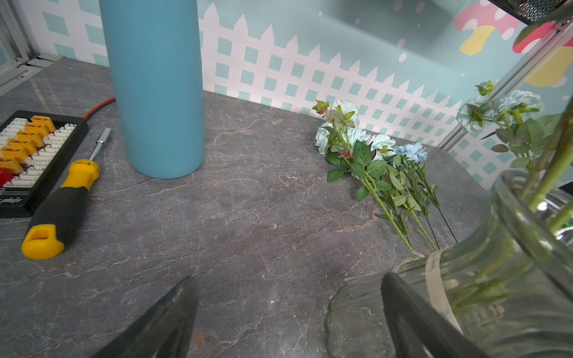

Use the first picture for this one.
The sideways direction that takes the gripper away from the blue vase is right.
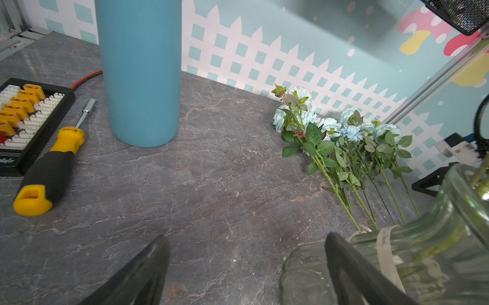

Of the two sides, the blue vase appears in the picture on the left.
